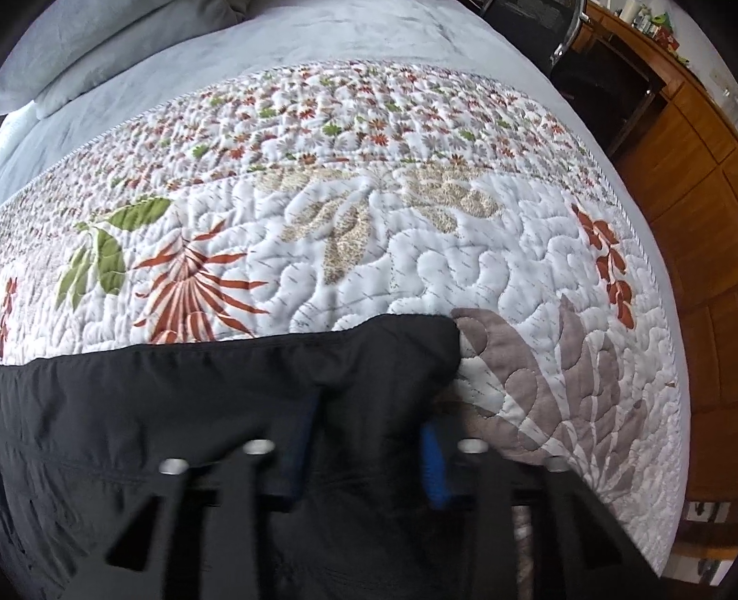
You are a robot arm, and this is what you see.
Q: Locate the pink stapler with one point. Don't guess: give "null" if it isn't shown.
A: null
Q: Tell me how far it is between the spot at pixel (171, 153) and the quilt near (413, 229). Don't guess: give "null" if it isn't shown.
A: 190 mm
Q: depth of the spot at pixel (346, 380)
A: 114 mm
